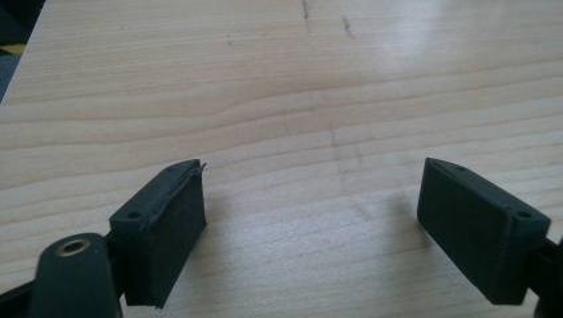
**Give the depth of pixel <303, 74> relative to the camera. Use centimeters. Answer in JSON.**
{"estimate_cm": 14.4}

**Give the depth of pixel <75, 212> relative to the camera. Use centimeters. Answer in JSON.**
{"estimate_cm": 11.4}

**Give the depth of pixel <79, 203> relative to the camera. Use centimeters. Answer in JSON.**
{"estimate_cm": 11.6}

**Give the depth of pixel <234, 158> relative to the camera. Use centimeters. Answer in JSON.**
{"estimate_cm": 12.4}

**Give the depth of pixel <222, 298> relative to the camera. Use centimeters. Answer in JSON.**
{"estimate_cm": 9.9}

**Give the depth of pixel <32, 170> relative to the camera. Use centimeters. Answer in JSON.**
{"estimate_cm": 12.3}

